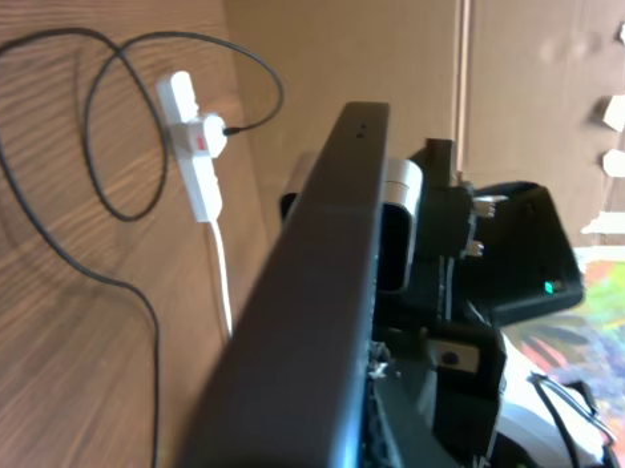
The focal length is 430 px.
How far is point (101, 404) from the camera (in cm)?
39.1
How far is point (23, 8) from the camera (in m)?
0.33
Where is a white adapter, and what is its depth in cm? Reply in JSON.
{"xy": [198, 136], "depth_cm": 54.7}
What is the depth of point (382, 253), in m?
0.14
